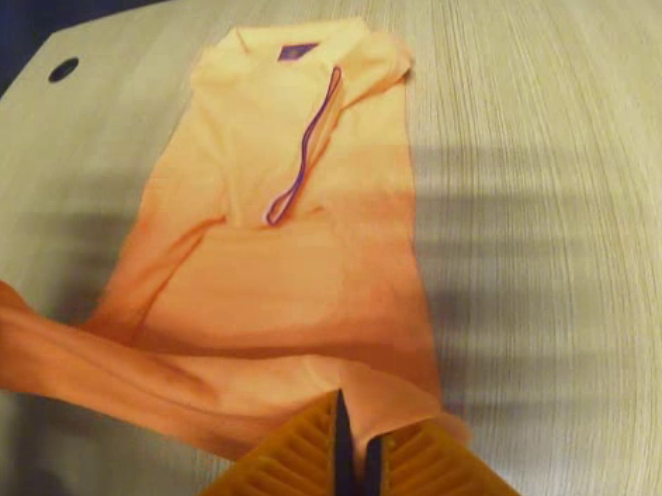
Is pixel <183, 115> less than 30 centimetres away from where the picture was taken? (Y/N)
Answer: N
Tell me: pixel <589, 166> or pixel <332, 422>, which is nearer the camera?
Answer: pixel <332, 422>
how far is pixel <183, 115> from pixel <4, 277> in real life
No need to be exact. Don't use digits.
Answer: twenty-seven centimetres
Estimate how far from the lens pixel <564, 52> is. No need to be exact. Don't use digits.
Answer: thirty-six centimetres
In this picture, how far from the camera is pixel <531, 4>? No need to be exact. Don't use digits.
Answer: forty-one centimetres
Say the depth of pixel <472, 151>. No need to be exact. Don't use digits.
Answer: thirty-three centimetres
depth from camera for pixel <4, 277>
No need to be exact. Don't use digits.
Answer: thirty-seven centimetres
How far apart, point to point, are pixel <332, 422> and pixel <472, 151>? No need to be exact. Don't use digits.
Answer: twenty-seven centimetres
